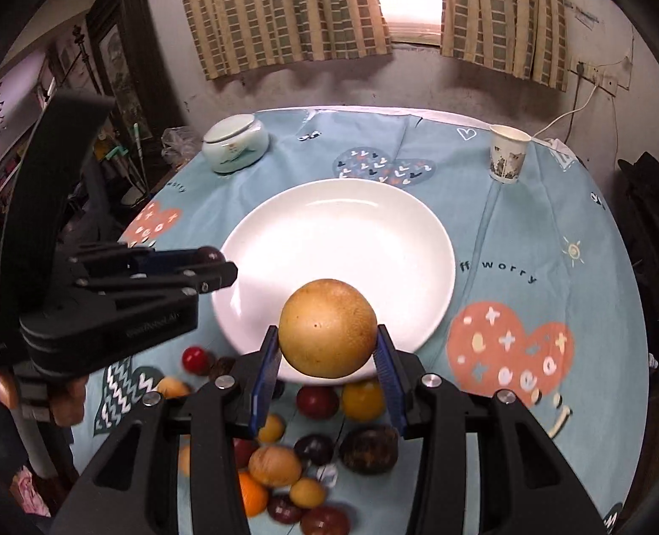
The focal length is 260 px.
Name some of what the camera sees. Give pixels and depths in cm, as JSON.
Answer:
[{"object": "dark fruit", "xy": [209, 253], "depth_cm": 17.2}, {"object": "tan round fruit", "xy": [328, 327], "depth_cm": 9.8}]

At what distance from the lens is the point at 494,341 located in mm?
204

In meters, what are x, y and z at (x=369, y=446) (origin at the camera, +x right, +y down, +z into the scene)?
(0.030, 0.134, 0.159)

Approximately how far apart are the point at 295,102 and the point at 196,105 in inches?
26.46

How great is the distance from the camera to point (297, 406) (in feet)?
0.636

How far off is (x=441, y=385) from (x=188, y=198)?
0.493 metres

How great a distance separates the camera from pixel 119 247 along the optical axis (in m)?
0.129

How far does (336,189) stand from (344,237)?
7.0cm

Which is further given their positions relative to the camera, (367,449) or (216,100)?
(216,100)

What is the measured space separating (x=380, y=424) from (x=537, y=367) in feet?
0.537

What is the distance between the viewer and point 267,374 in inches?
3.36

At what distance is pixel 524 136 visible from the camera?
10.72 inches

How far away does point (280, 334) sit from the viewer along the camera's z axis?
0.107 m

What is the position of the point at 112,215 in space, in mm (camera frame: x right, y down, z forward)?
(-1654, -397, 1436)

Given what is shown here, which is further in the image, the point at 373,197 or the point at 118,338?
the point at 373,197

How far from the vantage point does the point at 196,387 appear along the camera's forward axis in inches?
8.79

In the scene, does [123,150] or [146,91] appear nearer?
[146,91]

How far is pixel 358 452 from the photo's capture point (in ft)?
0.519
